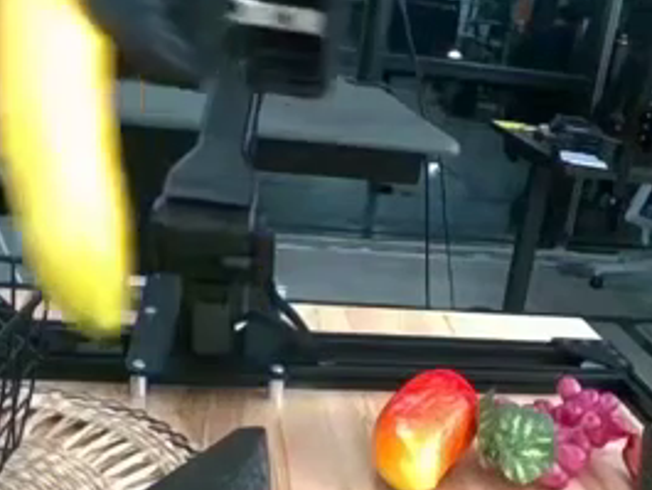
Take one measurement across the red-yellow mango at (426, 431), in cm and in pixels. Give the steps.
True span ≈ 6.2 cm
Opposite edges: (385, 404), (461, 455)
Span in the image = √((461 − 385)² + (455 − 404)²) = 92 px
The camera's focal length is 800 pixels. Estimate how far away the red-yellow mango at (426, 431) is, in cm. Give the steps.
Distance from the camera = focal length × true span ÷ span in the image = 800 × 6.2 ÷ 92 = 53.9 cm
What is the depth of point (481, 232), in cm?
384.2
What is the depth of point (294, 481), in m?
0.531
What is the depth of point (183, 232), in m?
0.588
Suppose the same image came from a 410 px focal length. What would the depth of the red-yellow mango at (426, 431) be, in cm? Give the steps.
Distance from the camera = focal length × true span ÷ span in the image = 410 × 6.2 ÷ 92 = 27.6 cm
